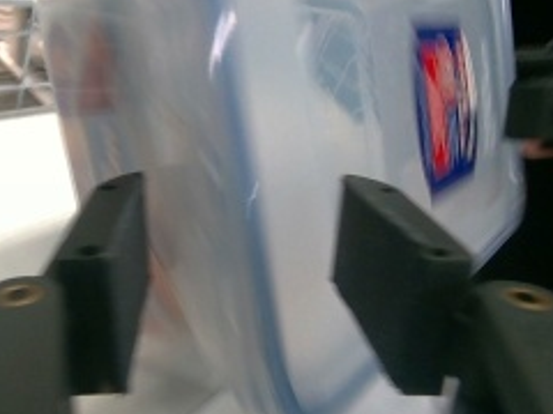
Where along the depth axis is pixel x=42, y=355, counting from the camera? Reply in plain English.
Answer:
2.3in or so.
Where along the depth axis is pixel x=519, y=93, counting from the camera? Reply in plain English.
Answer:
8.6in or so.
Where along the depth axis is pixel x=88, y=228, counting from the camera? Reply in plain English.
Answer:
3.3in or so.
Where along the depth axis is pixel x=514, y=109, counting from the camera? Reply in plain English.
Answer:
8.7in or so.
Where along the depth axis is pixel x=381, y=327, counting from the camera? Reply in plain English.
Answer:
3.7in or so.
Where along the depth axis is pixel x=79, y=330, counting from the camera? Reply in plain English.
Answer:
3.0in or so.
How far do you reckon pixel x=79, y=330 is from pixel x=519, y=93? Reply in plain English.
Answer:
Just about 8.0in.
